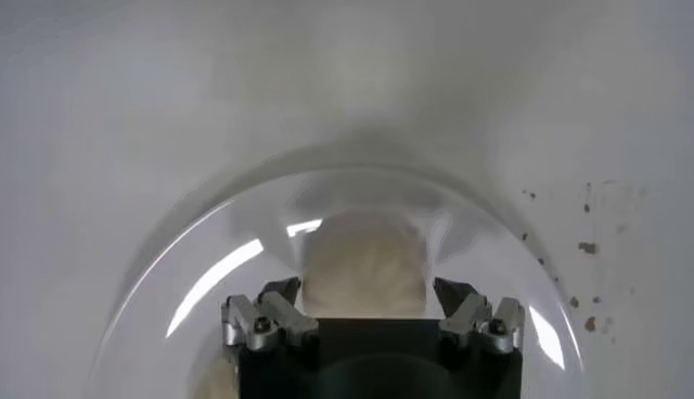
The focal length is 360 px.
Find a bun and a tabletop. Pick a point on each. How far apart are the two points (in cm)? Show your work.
Bun: pixel (363, 264), depth: about 24.0 cm
Tabletop: pixel (586, 249), depth: about 25.8 cm
Gap across the image: about 16.4 cm
Depth gap = 25.8 - 24.0 = 1.8 cm
Distance = sqrt(gap across the image^2 + depth gap^2) = sqrt(16.4^2 + 1.8^2) = 16.5 cm
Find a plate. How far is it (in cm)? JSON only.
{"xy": [218, 284], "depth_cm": 23.2}
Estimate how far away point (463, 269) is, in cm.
24.6
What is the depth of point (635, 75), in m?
0.27
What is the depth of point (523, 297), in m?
0.25
